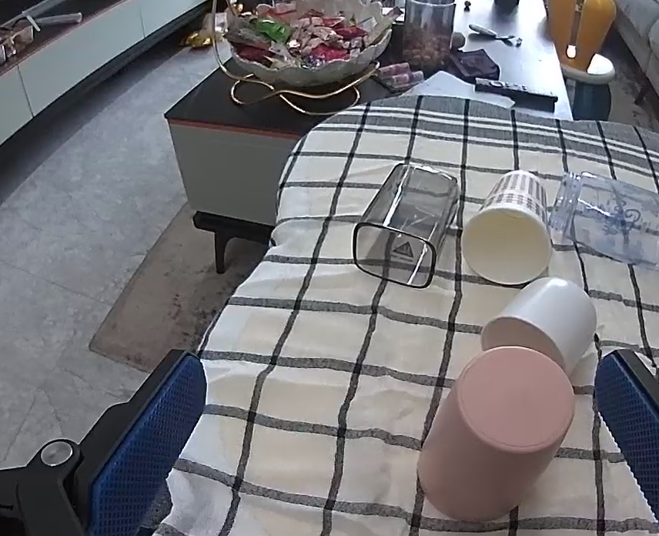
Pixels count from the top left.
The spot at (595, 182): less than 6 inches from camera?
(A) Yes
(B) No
B
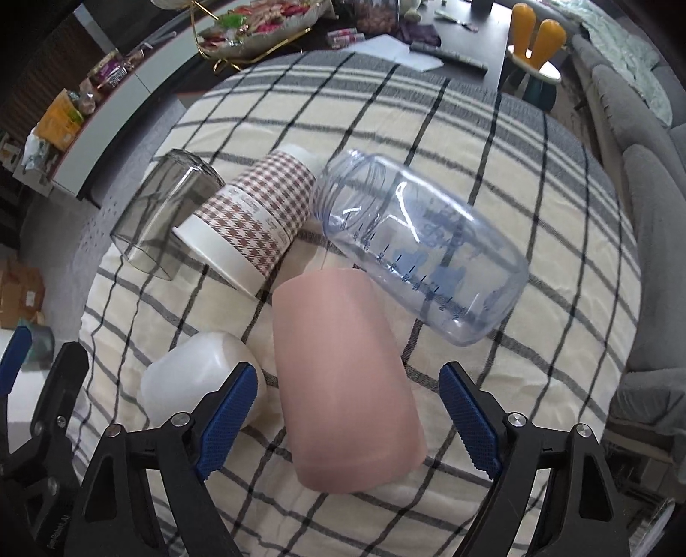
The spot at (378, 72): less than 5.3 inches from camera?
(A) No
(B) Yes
A
